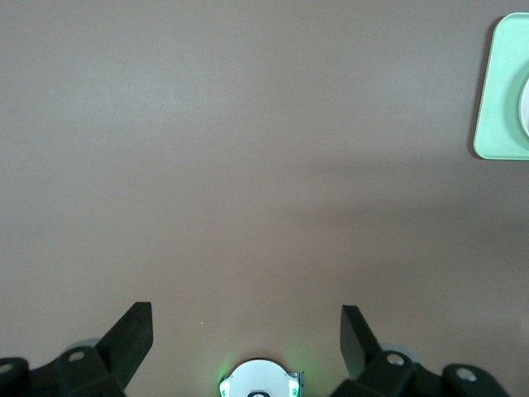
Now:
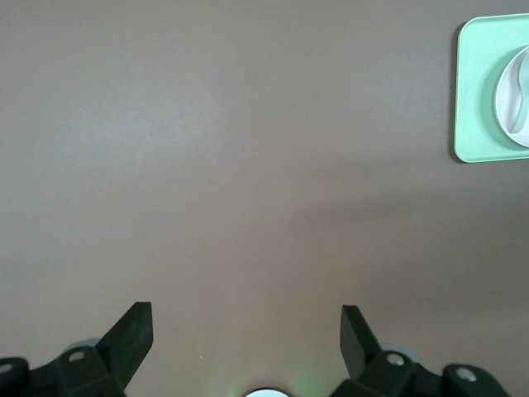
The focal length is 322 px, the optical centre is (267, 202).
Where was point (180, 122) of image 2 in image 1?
[205, 87]
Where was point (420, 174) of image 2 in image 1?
[436, 165]
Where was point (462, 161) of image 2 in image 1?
[479, 157]
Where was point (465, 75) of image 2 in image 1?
[495, 71]
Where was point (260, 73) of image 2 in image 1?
[292, 45]
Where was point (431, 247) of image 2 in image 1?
[437, 238]
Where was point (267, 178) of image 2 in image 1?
[286, 153]
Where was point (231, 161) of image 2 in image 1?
[252, 132]
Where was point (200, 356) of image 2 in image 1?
[200, 323]
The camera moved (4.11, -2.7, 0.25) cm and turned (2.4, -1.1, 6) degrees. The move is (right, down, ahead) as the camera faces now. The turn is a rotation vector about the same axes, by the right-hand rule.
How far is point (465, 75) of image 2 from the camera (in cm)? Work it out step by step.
Match in image 1: (495, 71)
Lens distortion: small
With the camera's turn undone = (495, 71) rotated by (-2.4, 1.1, -6) degrees = (486, 62)
Shift in x = 486 - 465 = 21 px
Pixels from centre = 486 - 267 = 219 px
Depth = (focal length · move right - pixels from centre · move ahead) / shift = (322 · 4.11 - 219 · 0.25) / 21 = (1323.42 - 54.75) / 21 = 1268.67 / 21 = 60.4 cm
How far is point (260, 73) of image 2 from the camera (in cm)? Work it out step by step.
Match in image 1: (292, 45)
Lens distortion: small
With the camera's turn undone = (292, 45) rotated by (-2.4, 1.1, -6) degrees = (282, 59)
Shift in x = 282 - 260 = 22 px
Pixels from centre = 282 - 267 = 15 px
Depth = (focal length · move right - pixels from centre · move ahead) / shift = (322 · 4.11 - 15 · 0.25) / 22 = (1323.42 - 3.75) / 22 = 1319.67 / 22 = 60.0 cm
